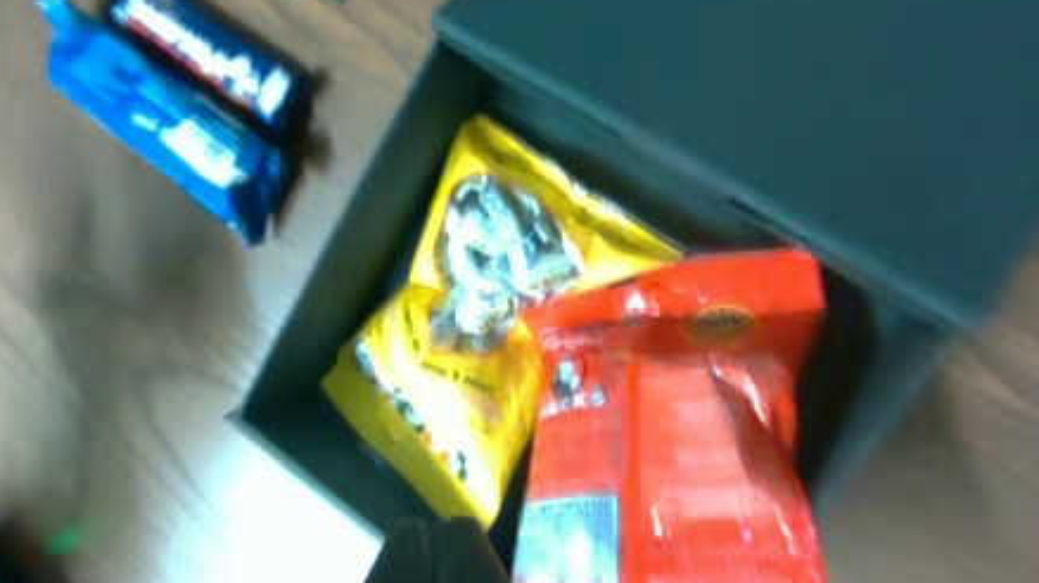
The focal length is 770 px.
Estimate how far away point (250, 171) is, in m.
0.373
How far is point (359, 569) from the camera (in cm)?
40.1
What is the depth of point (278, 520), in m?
0.419
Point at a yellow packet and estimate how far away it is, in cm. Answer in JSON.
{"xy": [530, 240], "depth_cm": 30.7}
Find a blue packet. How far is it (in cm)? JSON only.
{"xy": [150, 107], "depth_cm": 39.2}
